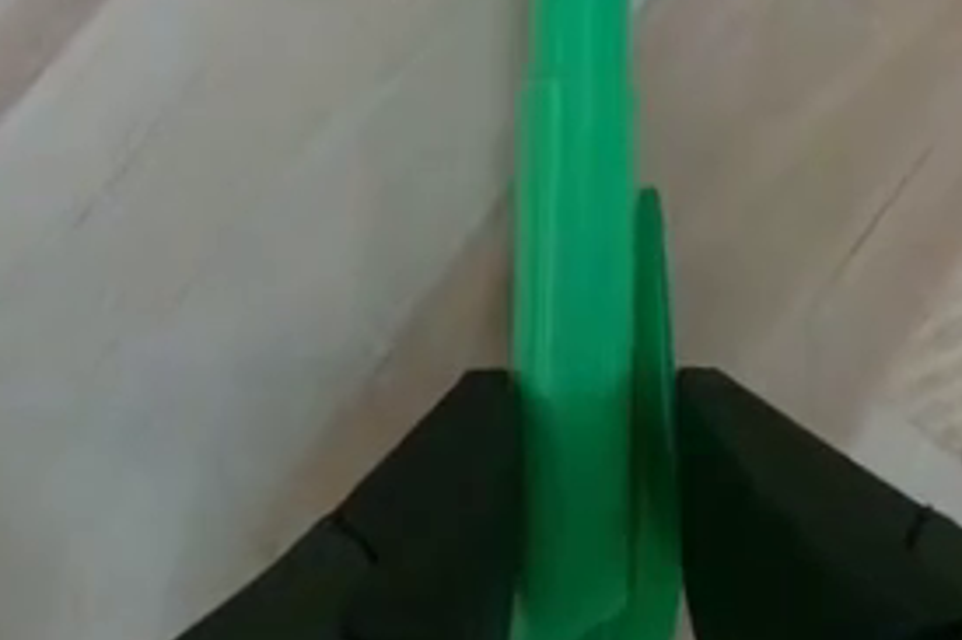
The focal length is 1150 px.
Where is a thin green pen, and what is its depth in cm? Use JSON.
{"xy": [571, 173], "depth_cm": 10.8}
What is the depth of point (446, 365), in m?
0.106
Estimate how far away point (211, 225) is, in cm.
10.6
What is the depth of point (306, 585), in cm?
6.5
